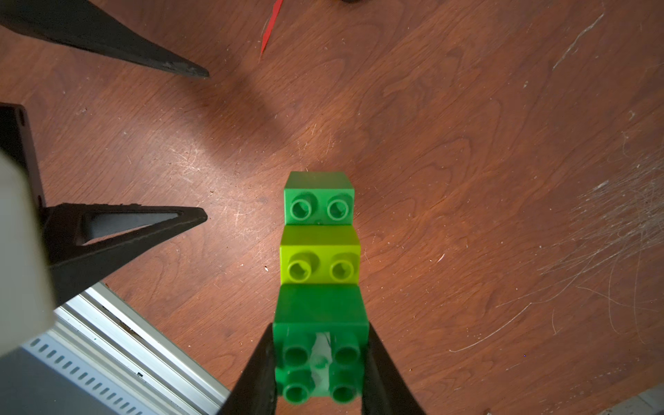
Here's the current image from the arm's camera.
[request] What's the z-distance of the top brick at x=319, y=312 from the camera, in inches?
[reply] 3.2in
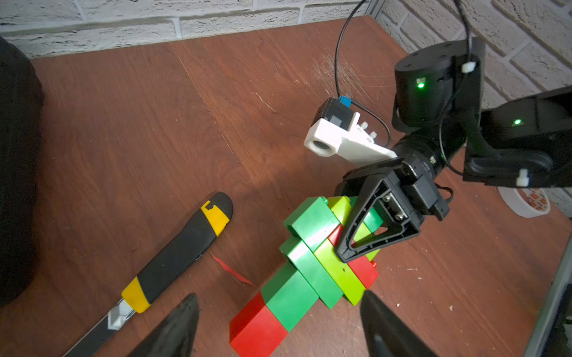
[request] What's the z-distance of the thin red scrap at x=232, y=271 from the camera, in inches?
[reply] 9.5in
